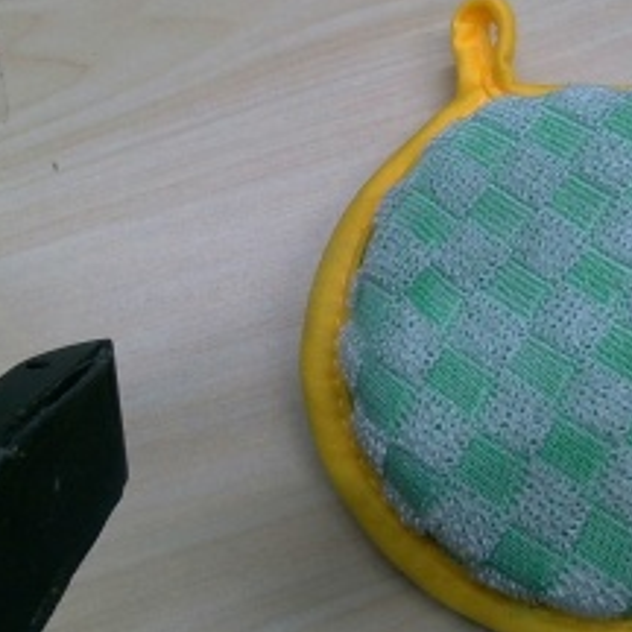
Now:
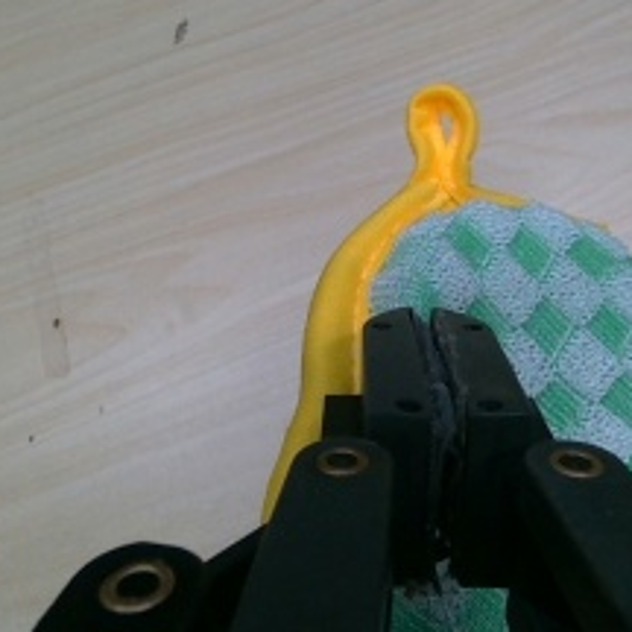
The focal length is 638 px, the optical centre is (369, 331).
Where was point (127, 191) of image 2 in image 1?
out of view
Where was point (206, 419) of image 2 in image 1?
[199, 186]
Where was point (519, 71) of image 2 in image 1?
out of view
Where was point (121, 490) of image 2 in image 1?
[83, 267]
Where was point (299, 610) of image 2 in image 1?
on the gripper
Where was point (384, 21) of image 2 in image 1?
out of view
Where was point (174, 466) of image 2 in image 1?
[155, 241]
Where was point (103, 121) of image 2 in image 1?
out of view
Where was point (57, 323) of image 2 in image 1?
out of view
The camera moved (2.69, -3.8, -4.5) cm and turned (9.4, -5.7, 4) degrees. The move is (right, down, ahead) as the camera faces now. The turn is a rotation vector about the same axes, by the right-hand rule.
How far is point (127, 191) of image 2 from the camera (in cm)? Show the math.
In image 1: out of view, so can't triangulate
Depth by eye ≈ 26.4 cm
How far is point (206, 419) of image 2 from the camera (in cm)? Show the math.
In image 1: (199, 186)
Lens distortion: small
Corrected for the turn = (199, 186) rotated by (-9.4, 5.7, -4) degrees = (263, 304)
Parallax in y = 304 − 419 = -115 px
Pixels from centre = 304 − 331 = -27 px
Depth = (focal length × move down − pixels from centre × move ahead) ÷ parallax = (638 × (-3.8) − (-27) × (-4.5)) ÷ (-115) = (-2424.4 − 121.5) ÷ (-115) = -2545.9 ÷ (-115) = 22.1 cm
